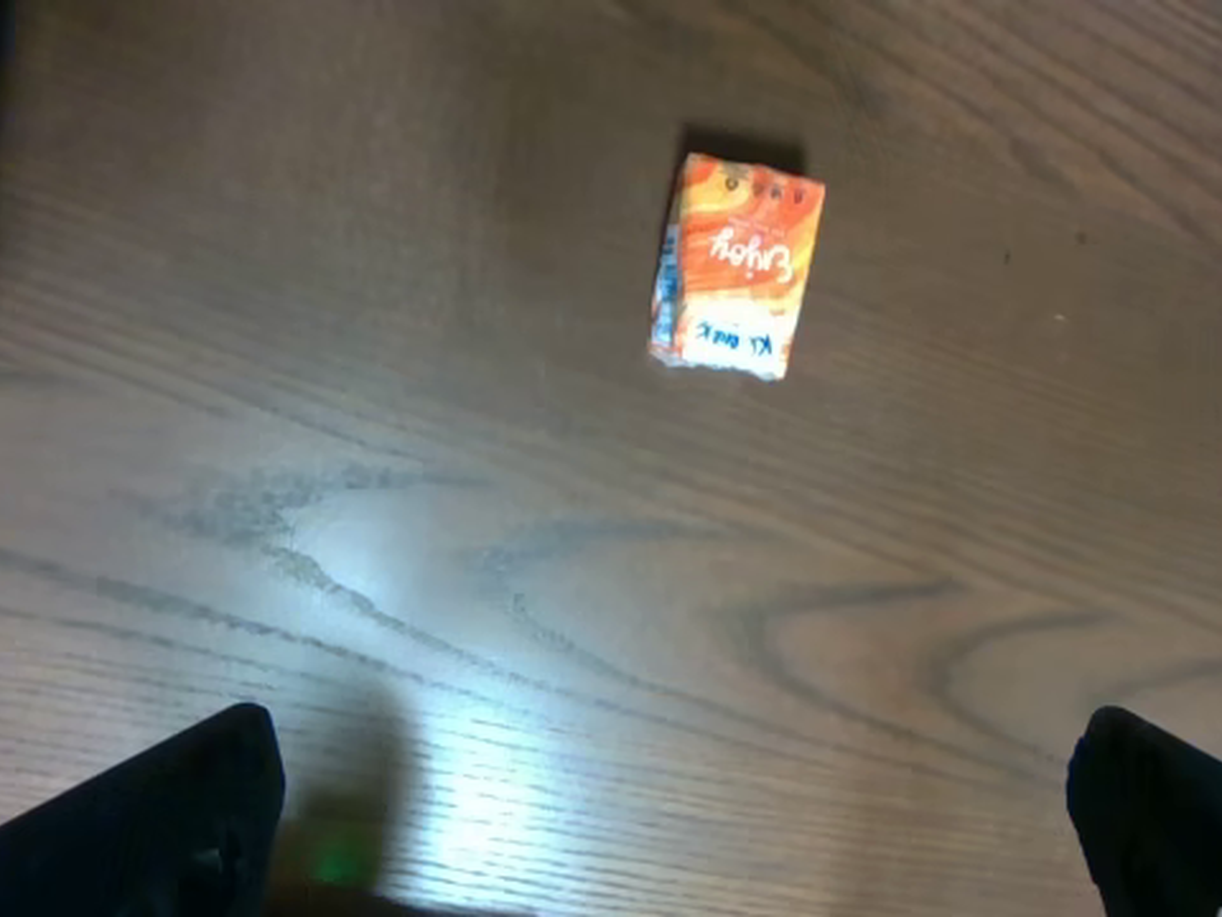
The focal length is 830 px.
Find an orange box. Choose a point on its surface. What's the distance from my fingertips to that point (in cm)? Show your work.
Where the fingertips would meet: pixel (665, 753), depth: about 9.5 cm
Orange box: pixel (744, 220), depth: about 29.7 cm
Ahead = object depth - fingertip depth = 29.7 - 9.5 = 20.2 cm
Right of the fingertips: about 2.7 cm
Down from the fingertips: about -12.0 cm
Straight-line distance = sqrt(ahead^2 + right^2 + down^2) = sqrt(20.2^2 + 2.7^2 + (-12.0)^2) = 23.7 cm
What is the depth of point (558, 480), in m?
0.33
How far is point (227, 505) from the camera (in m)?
0.31
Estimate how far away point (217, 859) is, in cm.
8.4
